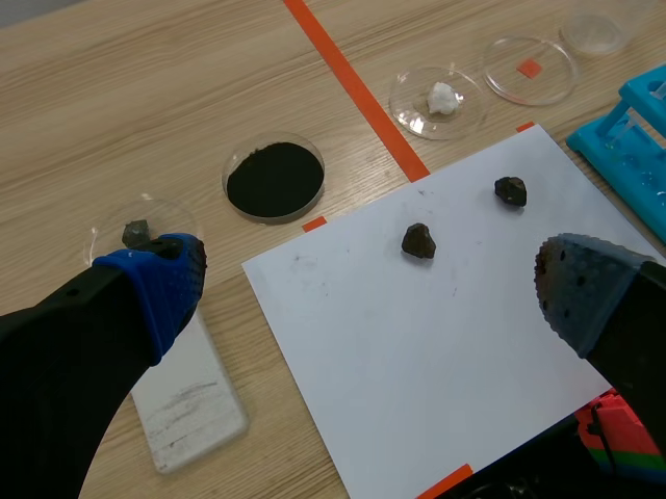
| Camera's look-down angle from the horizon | 65 deg |
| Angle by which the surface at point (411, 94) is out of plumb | 90 deg |
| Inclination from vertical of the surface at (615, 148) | 86 deg |
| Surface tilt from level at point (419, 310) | 0 deg |
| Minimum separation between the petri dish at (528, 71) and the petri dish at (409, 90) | 1 cm |
